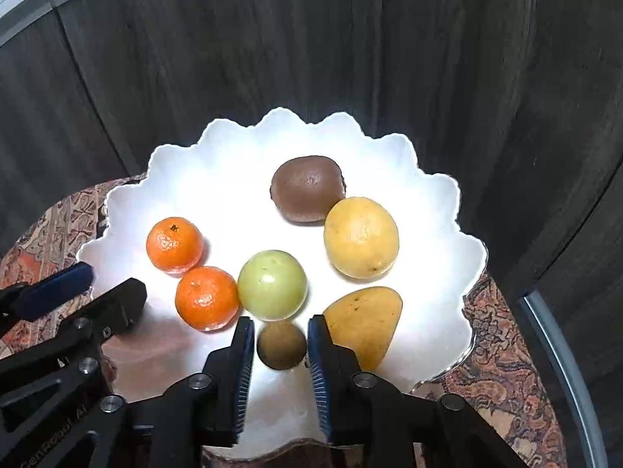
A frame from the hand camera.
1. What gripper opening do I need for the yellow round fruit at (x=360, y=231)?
0.051 metres.
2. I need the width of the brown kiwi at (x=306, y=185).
0.061 metres.
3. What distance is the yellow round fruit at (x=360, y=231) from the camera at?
0.187 metres.
